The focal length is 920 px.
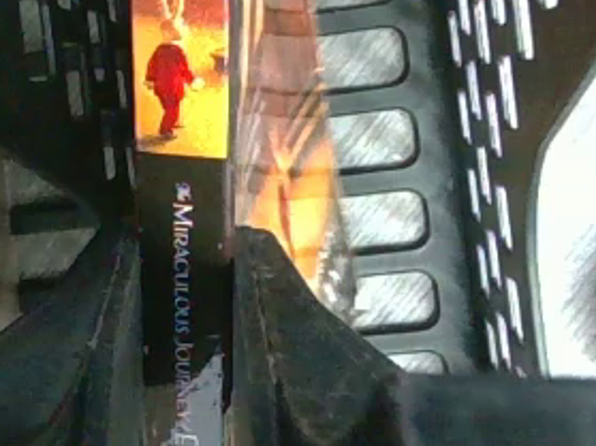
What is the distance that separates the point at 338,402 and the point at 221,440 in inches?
2.37

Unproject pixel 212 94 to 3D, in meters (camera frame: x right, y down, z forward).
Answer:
(-0.011, -0.016, 0.117)

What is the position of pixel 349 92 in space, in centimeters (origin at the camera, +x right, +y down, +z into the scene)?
(1.4, -3.8, 26.9)

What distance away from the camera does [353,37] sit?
26.9 centimetres

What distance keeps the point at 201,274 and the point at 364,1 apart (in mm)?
161

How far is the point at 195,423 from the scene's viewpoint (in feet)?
0.44

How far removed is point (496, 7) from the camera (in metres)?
0.19

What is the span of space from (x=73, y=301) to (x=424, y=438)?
7.4 cm

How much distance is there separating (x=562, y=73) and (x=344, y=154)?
136 millimetres

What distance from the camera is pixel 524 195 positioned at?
0.19 meters

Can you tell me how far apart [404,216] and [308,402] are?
0.20 meters

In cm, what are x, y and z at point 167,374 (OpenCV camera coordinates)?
(-1.9, 2.1, 13.2)

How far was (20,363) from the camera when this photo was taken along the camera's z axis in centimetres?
8.5

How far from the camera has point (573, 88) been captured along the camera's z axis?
0.14m

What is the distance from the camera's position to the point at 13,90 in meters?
0.13

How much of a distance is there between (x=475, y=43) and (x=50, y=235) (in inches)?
5.58

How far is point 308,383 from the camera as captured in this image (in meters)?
0.08

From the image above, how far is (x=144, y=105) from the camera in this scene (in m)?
0.12
